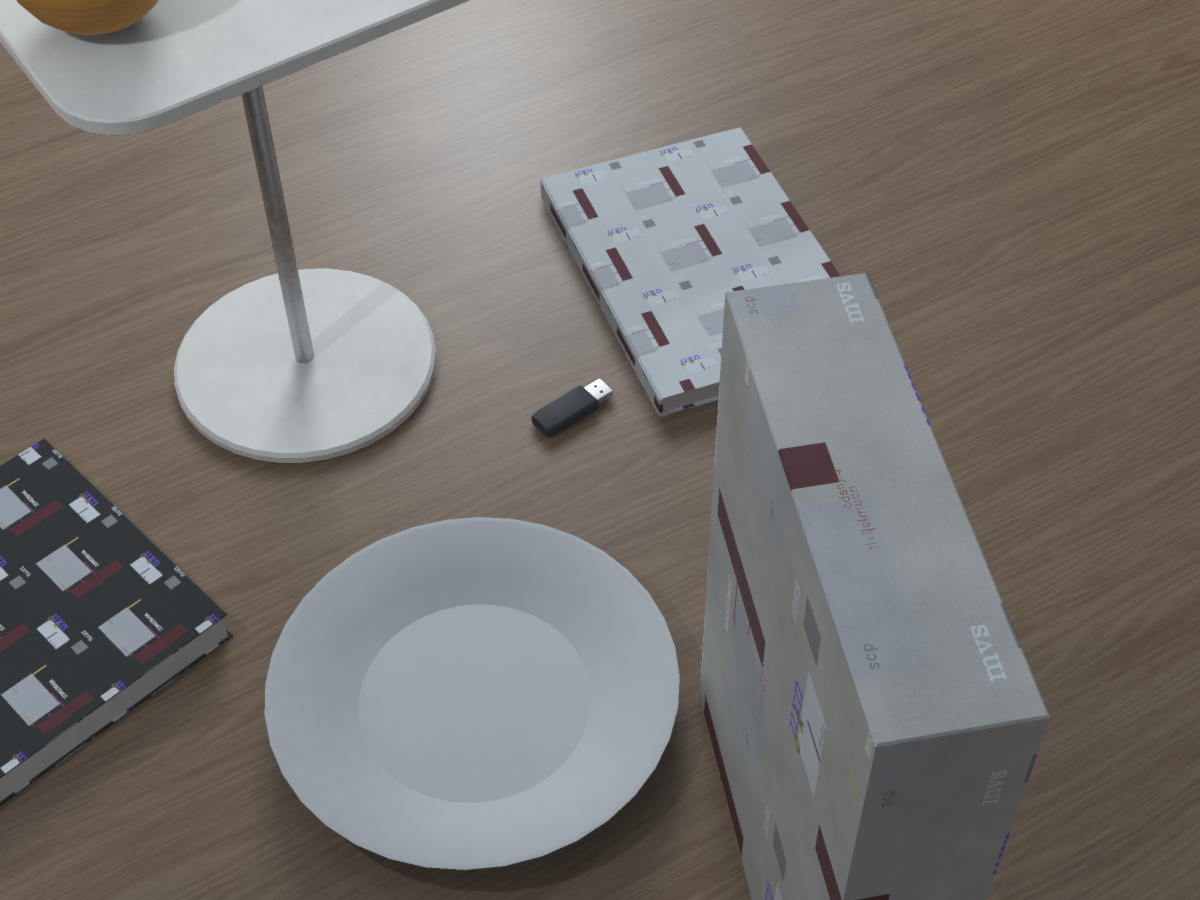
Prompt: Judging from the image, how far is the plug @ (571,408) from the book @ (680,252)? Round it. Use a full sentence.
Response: The direct distance between the plug @ (571,408) and the book @ (680,252) works out to 5 inches.

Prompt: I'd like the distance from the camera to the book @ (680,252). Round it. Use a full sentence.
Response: Relative to the camera, the book @ (680,252) sits at a depth of 41 inches.

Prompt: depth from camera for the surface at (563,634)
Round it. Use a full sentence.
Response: The camera is separated from the surface at (563,634) by 35 inches.

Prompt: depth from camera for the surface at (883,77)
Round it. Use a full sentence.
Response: The distance from the camera to the surface at (883,77) is 46 inches.

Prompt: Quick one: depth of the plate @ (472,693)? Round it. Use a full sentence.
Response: The plate @ (472,693) is at a depth of 34 inches.

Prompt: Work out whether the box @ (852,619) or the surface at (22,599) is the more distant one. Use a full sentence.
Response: Given the box @ (852,619) and the surface at (22,599), the farther one from the lens is the surface at (22,599).

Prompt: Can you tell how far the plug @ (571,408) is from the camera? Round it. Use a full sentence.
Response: The distance between the lens and the plug @ (571,408) is 38 inches.

